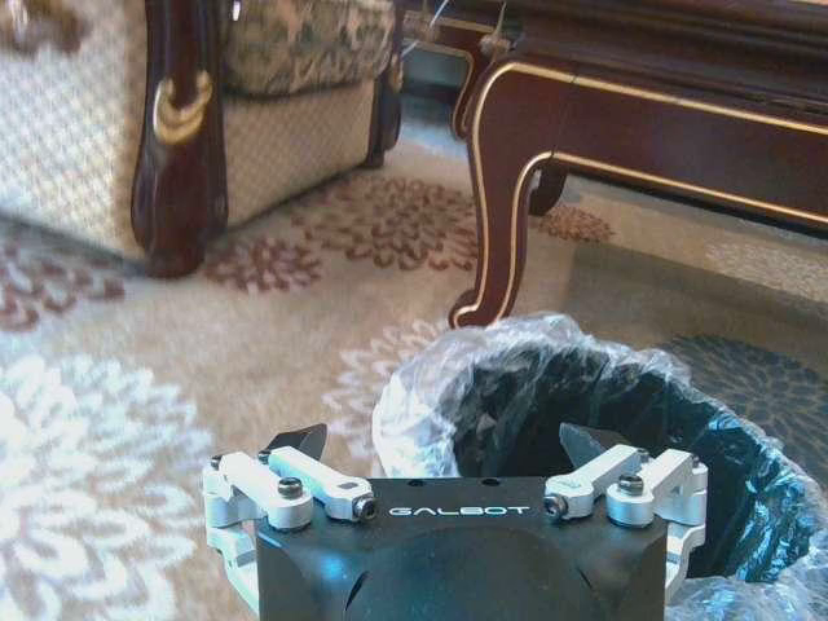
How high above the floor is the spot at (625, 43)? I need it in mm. approximately 455 millimetres
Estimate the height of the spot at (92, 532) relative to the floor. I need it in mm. approximately 0 millimetres
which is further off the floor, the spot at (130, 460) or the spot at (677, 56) the spot at (677, 56)
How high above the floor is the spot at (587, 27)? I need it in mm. approximately 463 millimetres
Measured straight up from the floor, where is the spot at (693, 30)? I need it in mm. approximately 478 millimetres
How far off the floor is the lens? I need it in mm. approximately 463 millimetres
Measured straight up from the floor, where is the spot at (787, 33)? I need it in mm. approximately 489 millimetres
